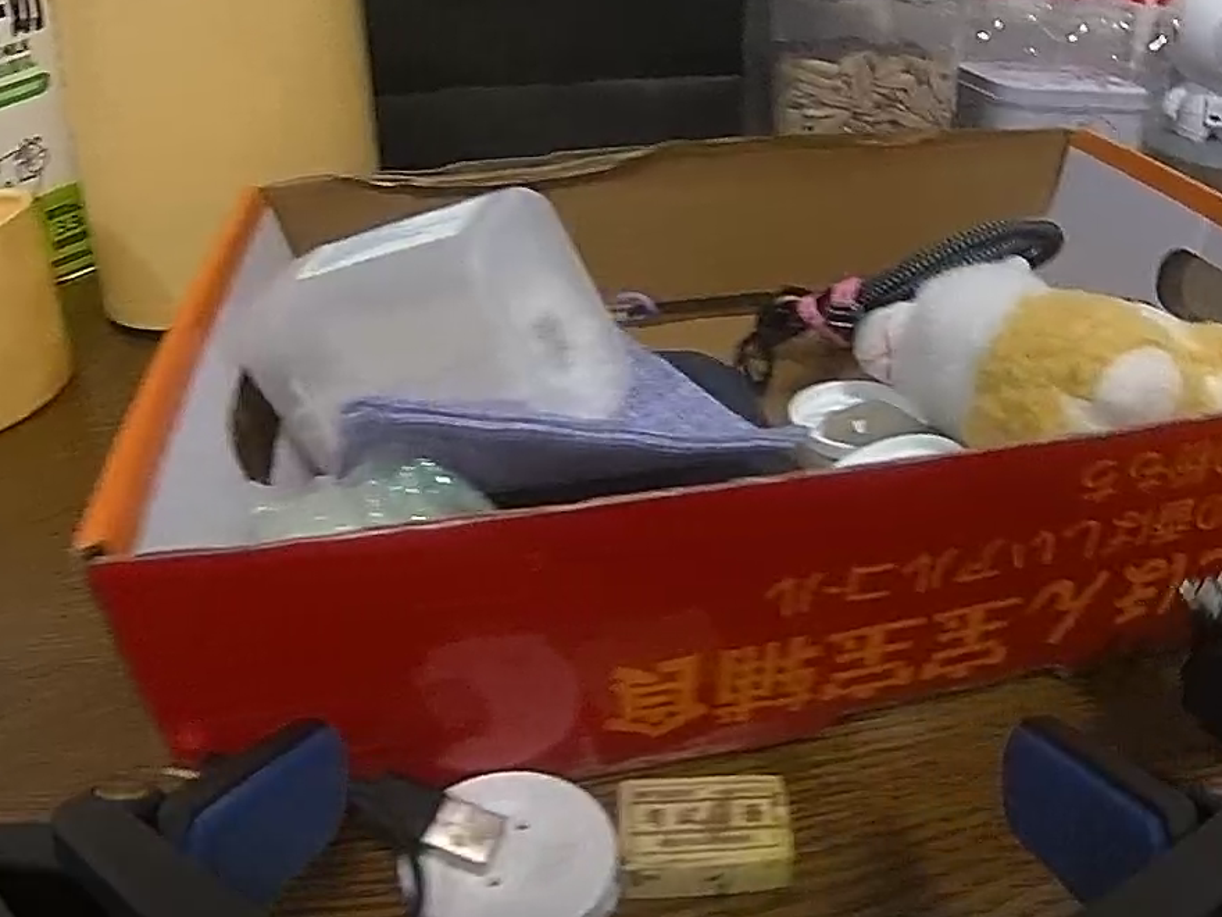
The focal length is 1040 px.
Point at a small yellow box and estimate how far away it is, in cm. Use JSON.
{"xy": [706, 835], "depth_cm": 18.0}
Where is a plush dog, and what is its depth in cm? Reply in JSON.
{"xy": [1085, 364], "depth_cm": 21.8}
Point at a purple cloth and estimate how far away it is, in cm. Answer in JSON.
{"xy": [543, 432], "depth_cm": 20.2}
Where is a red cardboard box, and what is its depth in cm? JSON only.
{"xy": [822, 598], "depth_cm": 18.7}
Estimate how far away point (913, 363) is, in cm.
28.2
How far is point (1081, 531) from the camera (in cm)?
19.5
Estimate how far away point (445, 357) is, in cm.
23.4
